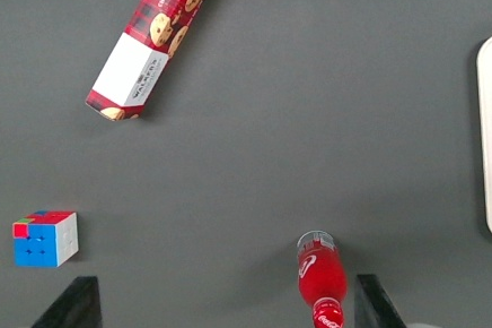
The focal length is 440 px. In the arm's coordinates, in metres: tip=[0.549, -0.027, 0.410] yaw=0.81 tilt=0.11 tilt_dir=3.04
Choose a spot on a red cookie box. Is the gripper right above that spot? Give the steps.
Red cookie box: at (160, 17)
Where the gripper would land: (267, 152)
Gap right in the image: about -0.109 m
Gap up in the image: about 0.157 m
Image right, in the arm's axes = (cos(yaw), sin(yaw)) = (cos(0.81), sin(0.81)) = (0.689, 0.724)
Image up, in the arm's axes = (-sin(yaw), cos(yaw)) = (-0.724, 0.689)
Move = gap right * image right + gap up * image up = -0.109 * (0.689, 0.724) + 0.157 * (-0.724, 0.689) = (-0.189, 0.029) m
Target = tip + move = (0.549, -0.027) + (-0.189, 0.029) = (0.360, 0.002) m
Length of the move = sqrt((-0.189)^2 + 0.029^2) = 0.191 m
Lined up (within 0.02 m)? 0.191 >= 0.02, so no
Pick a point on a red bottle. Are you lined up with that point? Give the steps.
Red bottle: at (321, 284)
Where the gripper would land: (267, 152)
Gap right in the image: about 0.060 m
Gap up in the image: about -0.129 m
Image right, in the arm's axes = (cos(yaw), sin(yaw)) = (cos(0.81), sin(0.81)) = (0.689, 0.724)
Image up, in the arm's axes = (-sin(yaw), cos(yaw)) = (-0.724, 0.689)
Move = gap right * image right + gap up * image up = 0.060 * (0.689, 0.724) + (-0.129) * (-0.724, 0.689) = (0.135, -0.045) m
Target = tip + move = (0.549, -0.027) + (0.135, -0.045) = (0.684, -0.072) m
Length of the move = sqrt(0.135^2 + (-0.045)^2) = 0.142 m
Lined up (within 0.02 m)? 0.142 >= 0.02, so no
